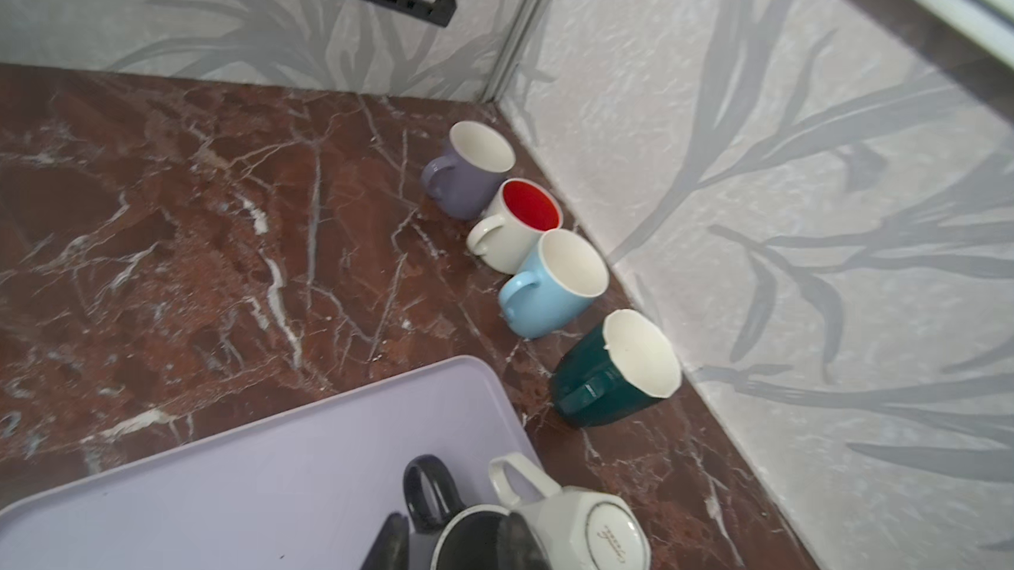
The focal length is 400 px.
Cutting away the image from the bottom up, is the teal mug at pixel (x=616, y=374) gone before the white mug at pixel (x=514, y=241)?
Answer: yes
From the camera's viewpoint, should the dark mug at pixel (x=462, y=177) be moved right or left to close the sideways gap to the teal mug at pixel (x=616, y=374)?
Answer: right
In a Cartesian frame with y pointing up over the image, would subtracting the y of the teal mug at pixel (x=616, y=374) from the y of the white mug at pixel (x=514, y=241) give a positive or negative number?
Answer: positive
